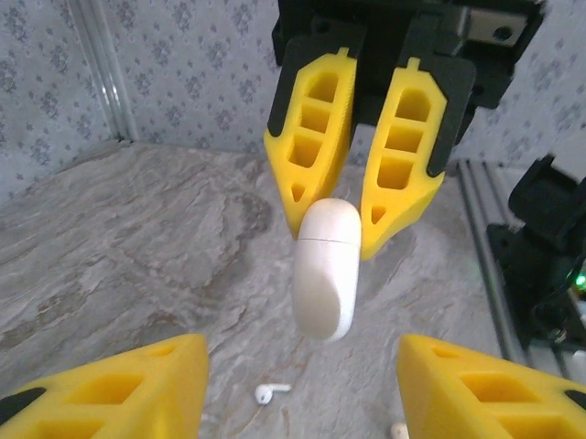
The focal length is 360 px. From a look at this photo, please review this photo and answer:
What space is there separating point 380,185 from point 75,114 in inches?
30.14

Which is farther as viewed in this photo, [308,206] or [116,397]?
[308,206]

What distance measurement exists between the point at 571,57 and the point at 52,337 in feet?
2.638

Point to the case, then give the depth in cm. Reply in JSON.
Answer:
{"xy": [325, 270], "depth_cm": 10.7}

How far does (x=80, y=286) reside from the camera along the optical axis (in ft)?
1.404

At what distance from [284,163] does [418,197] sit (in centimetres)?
4.7

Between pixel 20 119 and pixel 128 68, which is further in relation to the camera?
pixel 128 68

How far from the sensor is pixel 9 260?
464 millimetres

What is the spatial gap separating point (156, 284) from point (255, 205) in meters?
0.197

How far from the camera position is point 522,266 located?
415 millimetres

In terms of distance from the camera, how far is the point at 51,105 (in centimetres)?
64.8

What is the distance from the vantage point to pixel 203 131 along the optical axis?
2.594 ft

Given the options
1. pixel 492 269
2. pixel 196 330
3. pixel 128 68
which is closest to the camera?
pixel 196 330

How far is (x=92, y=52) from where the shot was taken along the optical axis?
2.325 ft

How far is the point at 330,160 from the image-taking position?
125 millimetres

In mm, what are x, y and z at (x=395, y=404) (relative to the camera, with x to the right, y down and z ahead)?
(87, 165, 319)

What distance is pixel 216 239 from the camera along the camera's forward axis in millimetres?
500

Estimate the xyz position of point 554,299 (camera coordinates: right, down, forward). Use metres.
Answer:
(0.291, 0.090, 0.402)
